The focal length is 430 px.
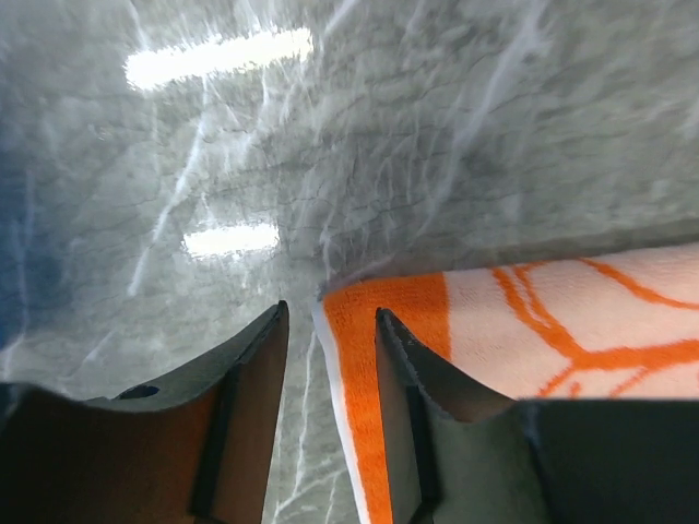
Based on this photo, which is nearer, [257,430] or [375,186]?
[257,430]

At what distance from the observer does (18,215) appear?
0.162m

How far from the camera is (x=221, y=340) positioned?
188mm

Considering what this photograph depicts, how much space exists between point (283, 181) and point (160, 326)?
87 mm

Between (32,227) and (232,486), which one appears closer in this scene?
(232,486)

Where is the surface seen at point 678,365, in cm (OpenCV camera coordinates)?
(13.9, 4.2, 17.8)

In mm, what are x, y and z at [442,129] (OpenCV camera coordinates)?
(33, -47, 146)

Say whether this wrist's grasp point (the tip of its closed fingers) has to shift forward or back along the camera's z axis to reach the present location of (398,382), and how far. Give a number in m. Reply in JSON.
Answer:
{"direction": "back", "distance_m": 0.065}

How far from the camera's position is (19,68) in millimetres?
139

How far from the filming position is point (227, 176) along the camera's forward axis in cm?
15.5

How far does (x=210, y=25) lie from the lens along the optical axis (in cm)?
13.3

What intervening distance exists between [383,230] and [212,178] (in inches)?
2.61

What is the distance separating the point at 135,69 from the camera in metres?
0.139

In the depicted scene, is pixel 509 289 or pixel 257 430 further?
pixel 509 289

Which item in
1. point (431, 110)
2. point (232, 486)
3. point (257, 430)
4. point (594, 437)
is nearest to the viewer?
point (594, 437)

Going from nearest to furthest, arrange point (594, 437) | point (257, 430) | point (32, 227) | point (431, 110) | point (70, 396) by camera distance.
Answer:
point (594, 437) → point (257, 430) → point (431, 110) → point (32, 227) → point (70, 396)

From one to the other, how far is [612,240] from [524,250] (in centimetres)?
3.4

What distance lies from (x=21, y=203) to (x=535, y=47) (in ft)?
0.626

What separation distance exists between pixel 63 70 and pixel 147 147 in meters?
0.034

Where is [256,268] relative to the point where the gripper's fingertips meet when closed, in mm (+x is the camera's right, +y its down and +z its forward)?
(-31, -16, 22)

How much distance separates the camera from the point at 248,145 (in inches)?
5.89

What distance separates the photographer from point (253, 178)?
0.155 meters

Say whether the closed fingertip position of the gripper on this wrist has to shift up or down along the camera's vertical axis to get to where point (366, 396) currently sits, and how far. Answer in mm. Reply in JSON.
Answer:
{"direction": "down", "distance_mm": 41}

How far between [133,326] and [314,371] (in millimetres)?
81

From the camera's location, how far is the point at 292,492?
0.234 meters

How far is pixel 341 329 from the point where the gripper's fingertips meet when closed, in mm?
28

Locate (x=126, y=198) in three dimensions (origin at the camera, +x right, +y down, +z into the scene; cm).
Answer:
(-8.3, -2.5, 15.9)
